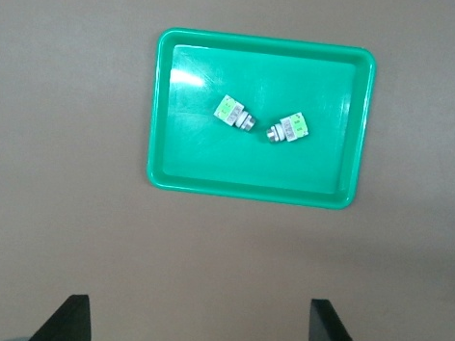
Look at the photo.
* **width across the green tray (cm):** 33.7
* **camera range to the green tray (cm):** 59.8
